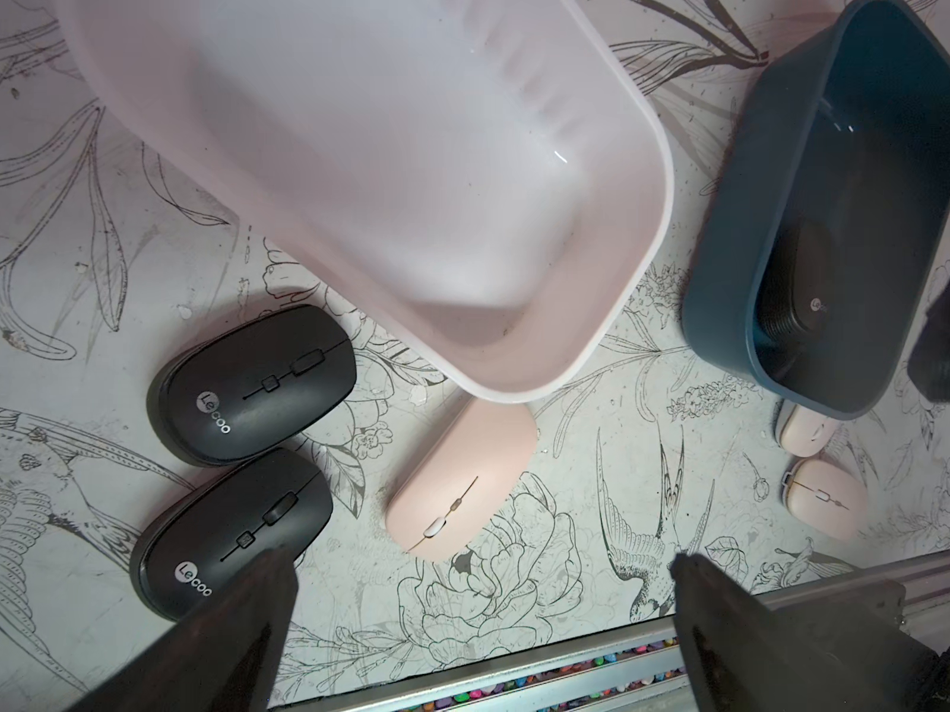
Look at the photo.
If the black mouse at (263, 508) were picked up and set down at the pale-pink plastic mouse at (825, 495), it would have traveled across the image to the right.
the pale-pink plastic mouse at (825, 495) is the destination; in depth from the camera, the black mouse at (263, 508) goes farther
